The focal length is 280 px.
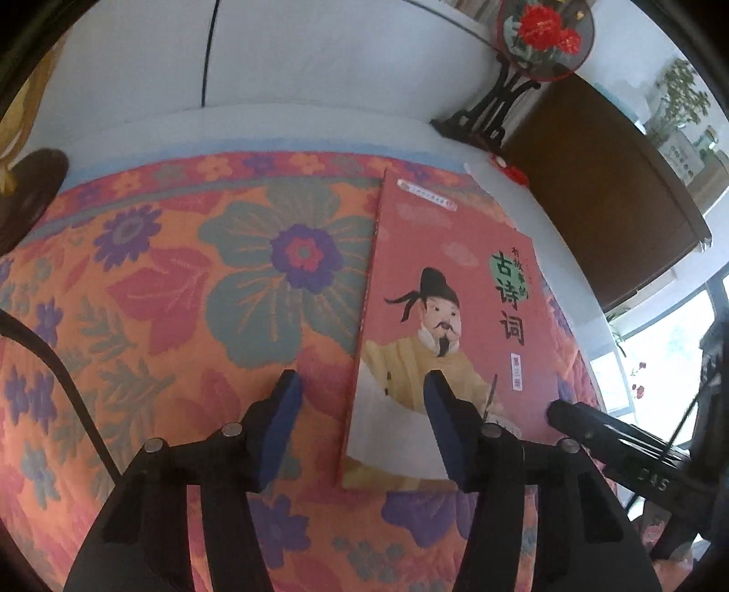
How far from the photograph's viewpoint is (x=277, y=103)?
253mm

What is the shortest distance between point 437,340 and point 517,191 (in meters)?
0.336

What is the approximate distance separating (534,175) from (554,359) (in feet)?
1.262

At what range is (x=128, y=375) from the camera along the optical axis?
91mm

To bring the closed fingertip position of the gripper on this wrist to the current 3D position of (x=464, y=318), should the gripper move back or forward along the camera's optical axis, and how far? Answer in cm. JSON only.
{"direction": "forward", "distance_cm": 4.0}

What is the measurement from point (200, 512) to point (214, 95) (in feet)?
1.162

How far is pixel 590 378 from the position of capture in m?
0.205

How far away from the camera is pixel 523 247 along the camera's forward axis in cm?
24.0

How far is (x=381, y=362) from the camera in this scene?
0.452 feet

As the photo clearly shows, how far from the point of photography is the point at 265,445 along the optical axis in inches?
2.84

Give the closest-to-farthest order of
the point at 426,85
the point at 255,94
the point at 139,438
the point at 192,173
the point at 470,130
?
the point at 139,438, the point at 192,173, the point at 255,94, the point at 426,85, the point at 470,130

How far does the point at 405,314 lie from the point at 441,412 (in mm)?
70

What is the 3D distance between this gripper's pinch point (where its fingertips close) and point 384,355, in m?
0.017

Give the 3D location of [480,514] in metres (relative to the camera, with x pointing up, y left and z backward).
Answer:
(-0.048, -0.027, -0.046)

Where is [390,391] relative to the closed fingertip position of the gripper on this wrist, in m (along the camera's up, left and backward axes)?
(-0.008, -0.015, -0.002)

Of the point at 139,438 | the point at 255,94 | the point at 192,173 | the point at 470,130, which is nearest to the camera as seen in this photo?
the point at 139,438

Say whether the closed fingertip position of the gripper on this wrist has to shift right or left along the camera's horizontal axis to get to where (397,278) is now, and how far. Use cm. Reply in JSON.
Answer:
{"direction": "right", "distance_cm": 2.1}

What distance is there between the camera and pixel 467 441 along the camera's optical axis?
7.2cm

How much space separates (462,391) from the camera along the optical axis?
0.477 feet

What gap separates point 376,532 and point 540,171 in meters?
0.554

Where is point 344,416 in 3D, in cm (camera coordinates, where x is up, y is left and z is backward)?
(-5.2, 0.8, -12.2)

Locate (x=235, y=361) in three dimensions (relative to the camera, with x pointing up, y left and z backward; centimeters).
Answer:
(-2.6, 5.7, -11.5)

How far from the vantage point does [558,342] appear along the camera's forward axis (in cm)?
20.5

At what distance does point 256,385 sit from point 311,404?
0.085 feet

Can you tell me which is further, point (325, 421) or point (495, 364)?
point (495, 364)

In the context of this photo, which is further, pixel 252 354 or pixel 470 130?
pixel 470 130

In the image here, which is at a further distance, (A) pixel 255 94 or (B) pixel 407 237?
(A) pixel 255 94
